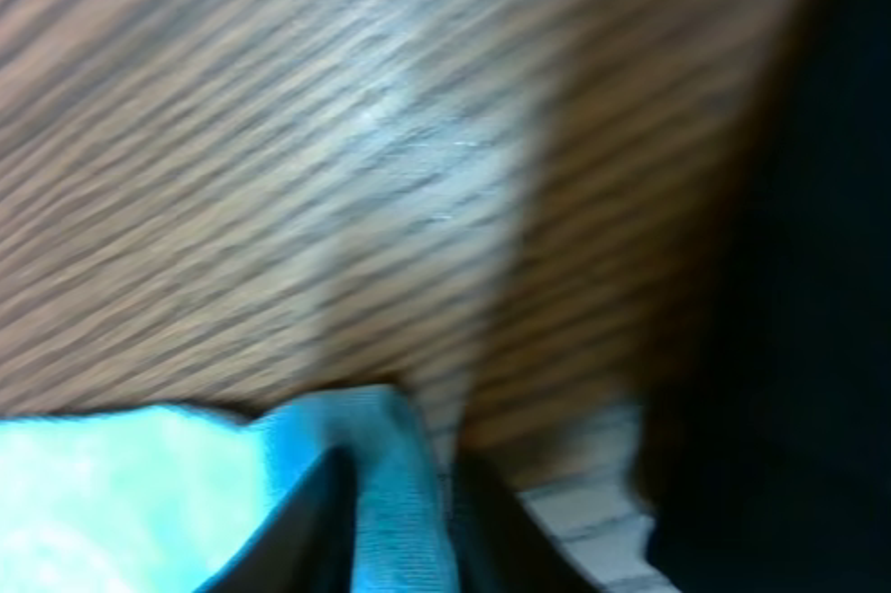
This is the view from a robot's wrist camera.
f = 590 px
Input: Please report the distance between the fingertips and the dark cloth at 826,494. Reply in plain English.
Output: 58 mm, roughly.
